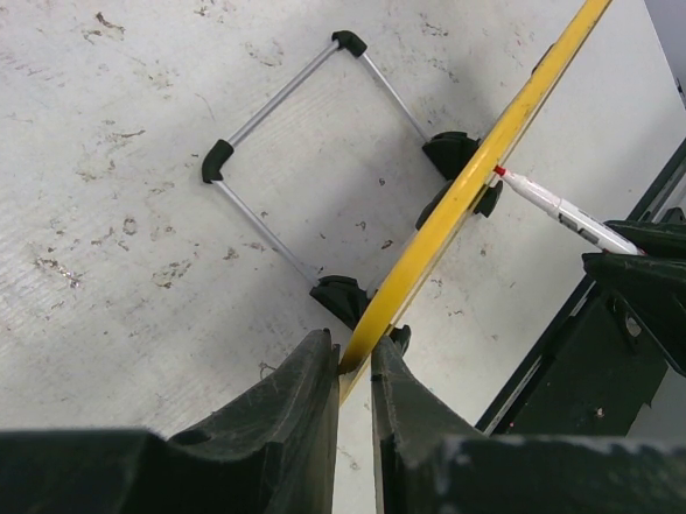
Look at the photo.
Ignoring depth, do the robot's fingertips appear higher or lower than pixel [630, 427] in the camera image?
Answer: In the camera image, the robot's fingertips appear higher than pixel [630, 427].
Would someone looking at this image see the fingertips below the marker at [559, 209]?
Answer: Yes.
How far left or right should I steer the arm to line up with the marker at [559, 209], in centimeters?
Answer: To be in line with the marker at [559, 209], the fingertips should slide 9.1 centimeters to the right.
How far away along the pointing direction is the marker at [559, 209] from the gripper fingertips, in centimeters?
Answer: Along the gripper's pointing direction, the marker at [559, 209] lies ahead of the fingertips by 9.3 centimeters.
